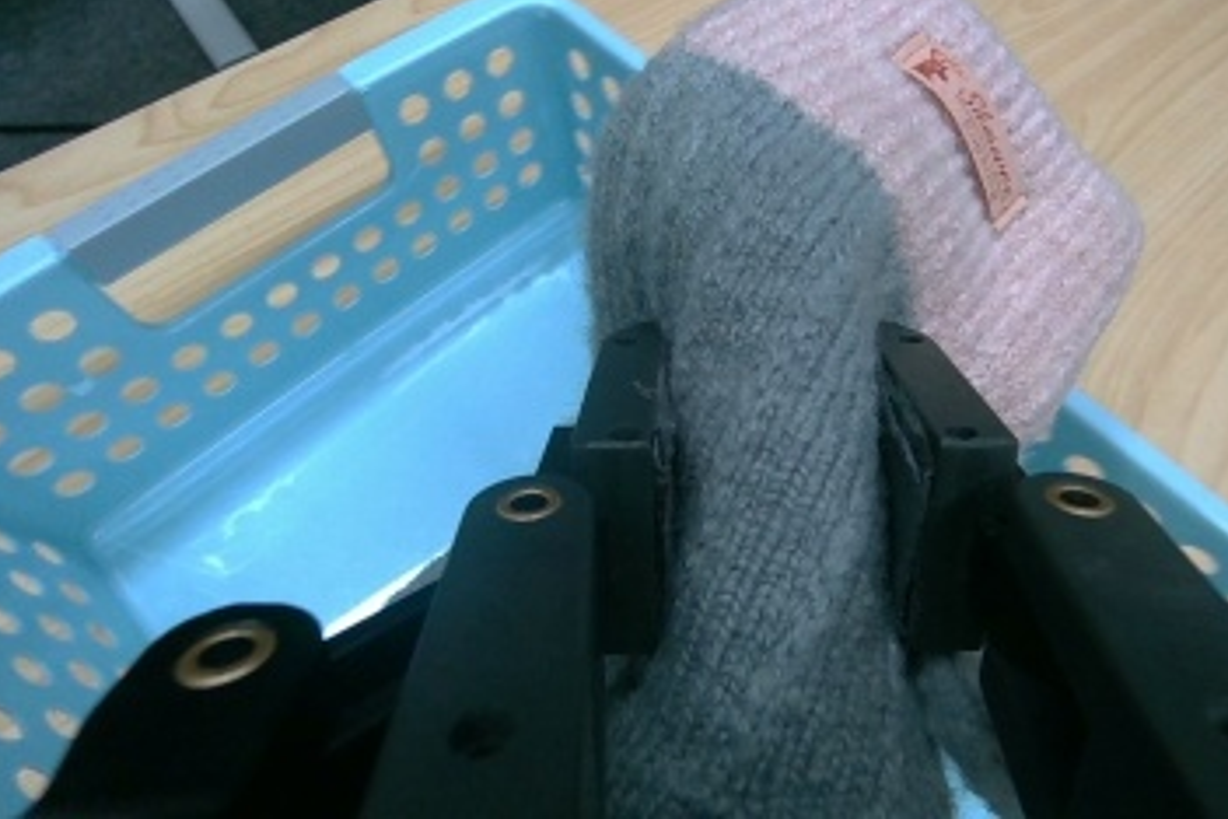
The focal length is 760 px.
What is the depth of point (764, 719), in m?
0.085
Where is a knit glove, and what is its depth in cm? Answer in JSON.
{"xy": [792, 211], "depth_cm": 10.1}
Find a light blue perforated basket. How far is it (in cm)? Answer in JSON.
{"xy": [236, 453], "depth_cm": 23.9}
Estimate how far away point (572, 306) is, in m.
0.275
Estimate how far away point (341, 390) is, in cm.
25.2
